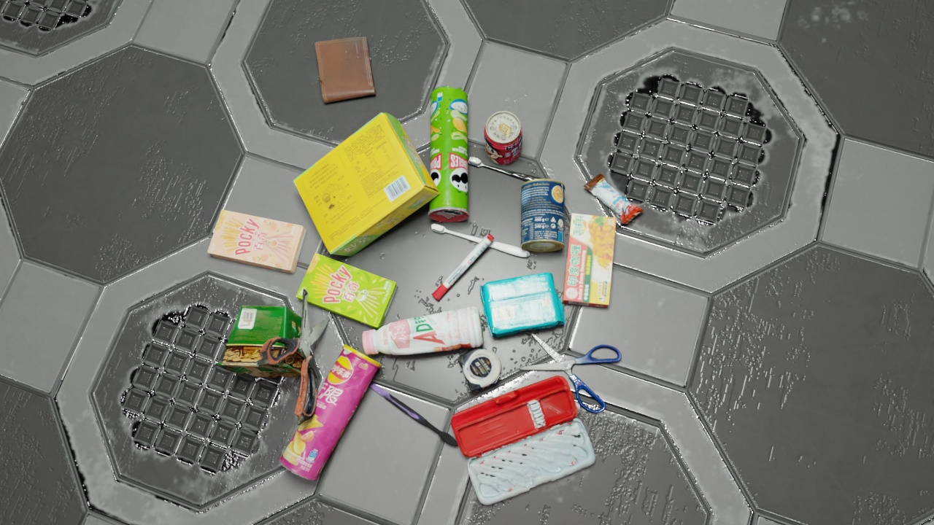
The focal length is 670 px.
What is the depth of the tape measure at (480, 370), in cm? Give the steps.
Edges: (474, 349), (489, 386)
True size parallel to the image plane ≈ 6.6 cm
Size in pixels = √((489 − 474)² + (386 − 349)²) = 40 px
Distance = focal length × true size / size in pixels = 670 × 6.6 / 40 = 110.5 cm
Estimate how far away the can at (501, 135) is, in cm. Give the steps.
Edges: (503, 111), (503, 165)
True size parallel to the image plane ≈ 9.6 cm
Size in pixels = 165 − 111 = 54 px
Distance = focal length × true size / size in pixels = 670 × 9.6 / 54 = 119.1 cm
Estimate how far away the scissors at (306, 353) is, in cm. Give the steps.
Edges: (305, 289), (300, 422)
True size parallel to the image plane ≈ 21.0 cm
Size in pixels = √((305 − 300)² + (422 − 289)²) = 133 px
Distance = focal length × true size / size in pixels = 670 × 21.0 / 133 = 105.8 cm
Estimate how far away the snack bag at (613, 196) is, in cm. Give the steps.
Edges: (592, 178), (634, 218)
True size parallel to the image plane ≈ 10.1 cm
Size in pixels = √((634 − 592)² + (218 − 178)²) = 58 px
Distance = focal length × true size / size in pixels = 670 × 10.1 / 58 = 116.7 cm
